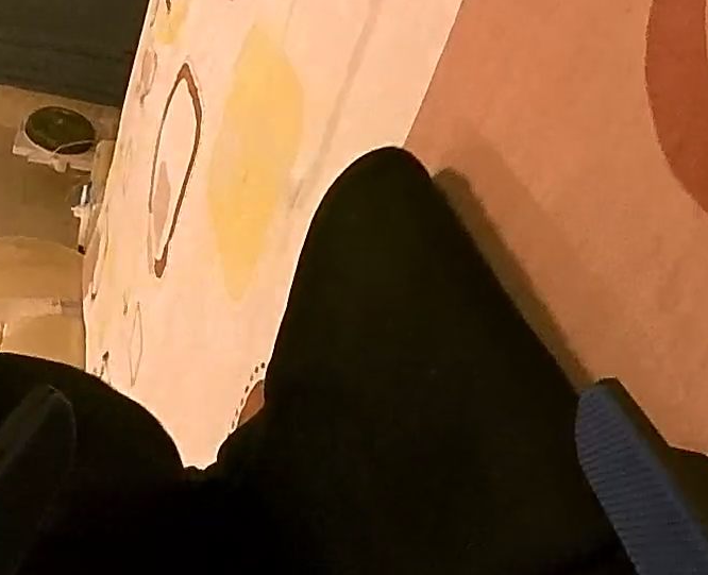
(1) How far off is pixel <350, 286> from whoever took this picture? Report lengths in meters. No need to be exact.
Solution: Approximately 0.22 m.
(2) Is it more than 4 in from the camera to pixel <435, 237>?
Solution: Yes.
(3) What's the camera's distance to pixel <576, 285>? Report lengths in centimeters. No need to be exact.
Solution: Approximately 17 cm.
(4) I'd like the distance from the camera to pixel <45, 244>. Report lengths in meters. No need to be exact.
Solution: Approximately 2.09 m.
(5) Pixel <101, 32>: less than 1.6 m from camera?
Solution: No.
